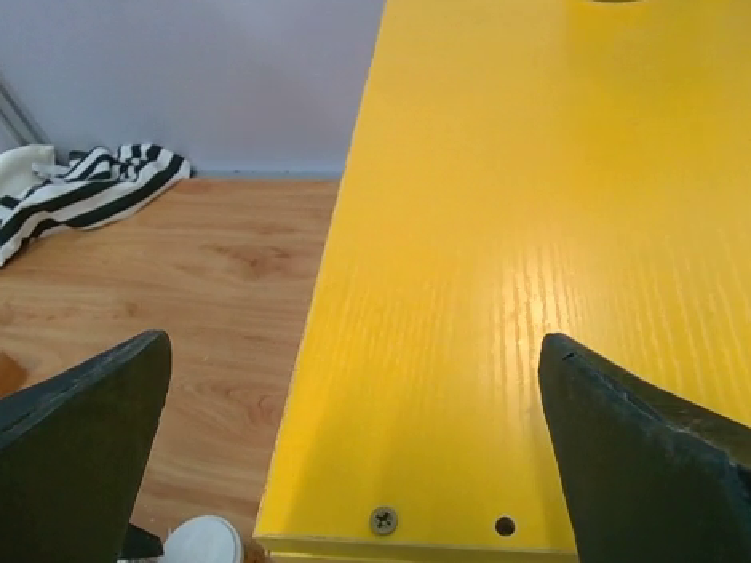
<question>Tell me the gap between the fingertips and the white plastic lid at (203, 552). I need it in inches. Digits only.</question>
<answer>15.0</answer>
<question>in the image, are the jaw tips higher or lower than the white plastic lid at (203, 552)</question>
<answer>higher</answer>
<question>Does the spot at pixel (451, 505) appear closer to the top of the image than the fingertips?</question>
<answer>no</answer>
